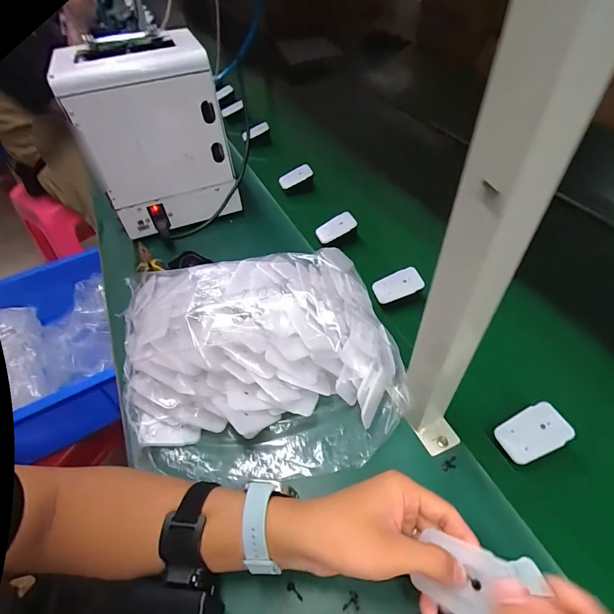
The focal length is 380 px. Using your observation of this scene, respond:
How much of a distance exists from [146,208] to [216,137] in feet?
0.58

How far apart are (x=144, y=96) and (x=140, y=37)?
10.6cm

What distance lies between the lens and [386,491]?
11.68 inches

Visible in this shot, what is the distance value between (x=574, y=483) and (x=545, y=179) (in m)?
0.59

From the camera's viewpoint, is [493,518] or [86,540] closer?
[86,540]

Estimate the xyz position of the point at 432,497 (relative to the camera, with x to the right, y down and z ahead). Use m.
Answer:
(0.099, 0.151, 0.297)

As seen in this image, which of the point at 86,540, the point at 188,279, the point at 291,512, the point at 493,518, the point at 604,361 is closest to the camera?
the point at 291,512

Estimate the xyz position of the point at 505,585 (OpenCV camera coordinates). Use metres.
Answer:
(0.121, 0.170, 0.230)

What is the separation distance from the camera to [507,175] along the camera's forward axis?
203 mm

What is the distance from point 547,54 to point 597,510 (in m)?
0.67

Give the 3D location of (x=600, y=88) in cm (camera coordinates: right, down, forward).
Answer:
(13.8, -10.3, 17.7)

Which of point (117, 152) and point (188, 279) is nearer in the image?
point (188, 279)

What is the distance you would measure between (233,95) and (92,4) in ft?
2.71

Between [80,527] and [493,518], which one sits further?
[493,518]

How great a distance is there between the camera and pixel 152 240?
0.69 m

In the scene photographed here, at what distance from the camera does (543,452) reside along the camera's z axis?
38.8cm

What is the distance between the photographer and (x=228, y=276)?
483 mm

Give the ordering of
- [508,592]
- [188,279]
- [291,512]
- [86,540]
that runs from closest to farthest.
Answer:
1. [508,592]
2. [291,512]
3. [86,540]
4. [188,279]

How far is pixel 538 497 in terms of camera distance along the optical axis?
0.62m

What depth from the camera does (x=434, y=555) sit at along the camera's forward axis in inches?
10.25

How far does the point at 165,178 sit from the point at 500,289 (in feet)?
1.88

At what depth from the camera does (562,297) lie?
0.75 metres

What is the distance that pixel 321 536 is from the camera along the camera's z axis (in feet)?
0.91
